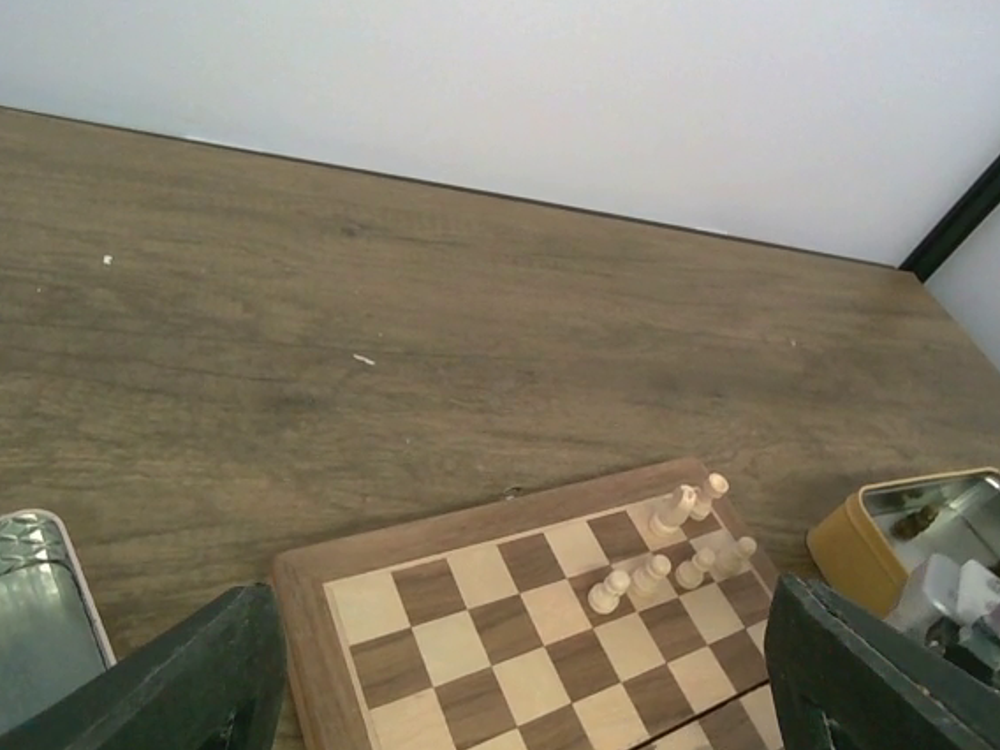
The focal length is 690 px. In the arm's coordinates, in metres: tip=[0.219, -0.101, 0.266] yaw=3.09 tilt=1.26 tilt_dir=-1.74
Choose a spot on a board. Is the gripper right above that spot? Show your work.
Board: at (455, 661)
Where the gripper would land: below the image
Offset right in the image ≈ 0.043 m
Offset up in the image ≈ 0.097 m
Image right, in the arm's axes = (cos(yaw), sin(yaw)) = (cos(3.09), sin(3.09)) = (-0.999, 0.052)
Image up, in the arm's axes = (-sin(yaw), cos(yaw)) = (-0.052, -0.999)
Move = offset right × image right + offset up × image up = 0.043 × (-0.999, 0.052) + 0.097 × (-0.052, -0.999) = (-0.048, -0.095) m
New position = tip + move = (0.219, -0.101) + (-0.048, -0.095) = (0.171, -0.196) m
Length of the move = √((-0.048)² + (-0.095)²) = 0.106 m
Lined up (within 0.02 m)? 0.106 ≥ 0.02, so no
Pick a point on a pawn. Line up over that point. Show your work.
Pawn: at (604, 595)
Where the gripper would land: below the image
Offset right in the image ≈ 0.119 m
Offset up in the image ≈ 0.137 m
Image right, in the arm's axes = (cos(yaw), sin(yaw)) = (cos(3.09), sin(3.09)) = (-0.999, 0.052)
Image up, in the arm's axes = (-sin(yaw), cos(yaw)) = (-0.052, -0.999)
Move = offset right × image right + offset up × image up = 0.119 × (-0.999, 0.052) + 0.137 × (-0.052, -0.999) = (-0.126, -0.131) m
New position = tip + move = (0.219, -0.101) + (-0.126, -0.131) = (0.093, -0.232) m
Length of the move = √((-0.126)² + (-0.131)²) = 0.182 m
Lined up to begin with (within 0.02 m)? 0.182 ≥ 0.02, so no
